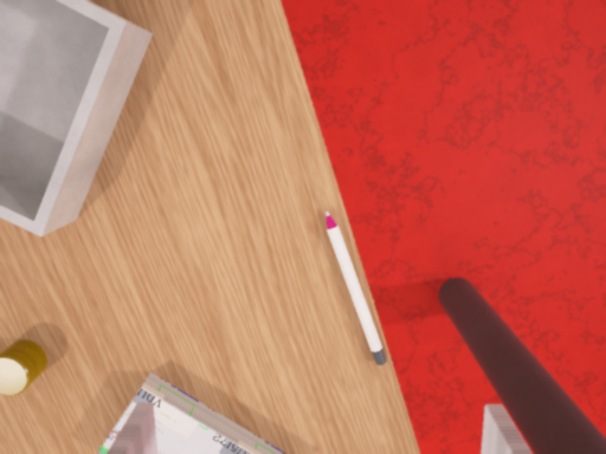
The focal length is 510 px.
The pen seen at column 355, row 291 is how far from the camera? 0.375 m
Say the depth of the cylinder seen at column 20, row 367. 0.375 m
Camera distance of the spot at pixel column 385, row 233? 1.219 m
